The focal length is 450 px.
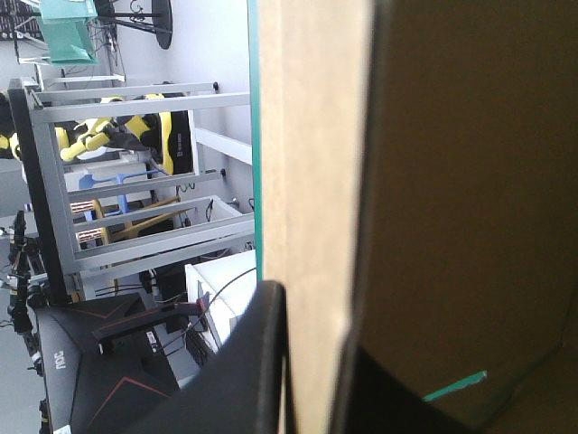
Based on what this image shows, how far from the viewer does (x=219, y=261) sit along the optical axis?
1.739 metres

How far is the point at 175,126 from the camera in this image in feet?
10.589

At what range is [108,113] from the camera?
5.116 feet

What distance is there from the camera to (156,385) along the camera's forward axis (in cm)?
118.1

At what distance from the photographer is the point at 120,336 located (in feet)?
4.302

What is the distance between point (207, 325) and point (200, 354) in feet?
0.556

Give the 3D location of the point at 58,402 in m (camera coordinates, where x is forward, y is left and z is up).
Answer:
(1.126, 0.566, -0.520)

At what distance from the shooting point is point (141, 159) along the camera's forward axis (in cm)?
359.7

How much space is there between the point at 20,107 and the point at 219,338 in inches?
39.05

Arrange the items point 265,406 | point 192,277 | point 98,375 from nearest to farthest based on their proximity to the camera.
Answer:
point 265,406 < point 98,375 < point 192,277

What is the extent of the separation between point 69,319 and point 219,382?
1561 mm

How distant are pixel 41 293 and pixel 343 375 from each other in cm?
171.5

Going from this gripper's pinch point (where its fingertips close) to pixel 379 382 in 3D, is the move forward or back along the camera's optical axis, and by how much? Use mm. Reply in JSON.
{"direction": "back", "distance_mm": 49}

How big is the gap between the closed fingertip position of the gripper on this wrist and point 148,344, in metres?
1.360

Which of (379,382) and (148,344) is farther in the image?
(148,344)

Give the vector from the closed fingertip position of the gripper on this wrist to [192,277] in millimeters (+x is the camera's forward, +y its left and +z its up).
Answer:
(1578, 353, -282)

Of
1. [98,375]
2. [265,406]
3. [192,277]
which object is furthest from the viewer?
[192,277]

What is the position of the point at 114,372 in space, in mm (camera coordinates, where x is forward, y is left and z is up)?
(1222, 463, -481)

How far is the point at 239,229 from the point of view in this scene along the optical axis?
193.3 cm

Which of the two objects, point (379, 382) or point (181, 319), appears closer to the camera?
point (379, 382)

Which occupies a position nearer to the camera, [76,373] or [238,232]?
[76,373]

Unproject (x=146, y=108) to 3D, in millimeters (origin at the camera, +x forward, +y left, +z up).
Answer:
(1608, 497, 308)

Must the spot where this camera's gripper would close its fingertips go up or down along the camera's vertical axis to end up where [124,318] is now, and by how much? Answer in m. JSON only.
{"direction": "down", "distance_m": 0.347}

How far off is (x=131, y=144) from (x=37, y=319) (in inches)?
84.07

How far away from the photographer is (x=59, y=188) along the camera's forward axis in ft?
5.169

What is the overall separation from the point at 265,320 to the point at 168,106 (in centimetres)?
164.9

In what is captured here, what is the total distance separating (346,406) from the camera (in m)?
0.064
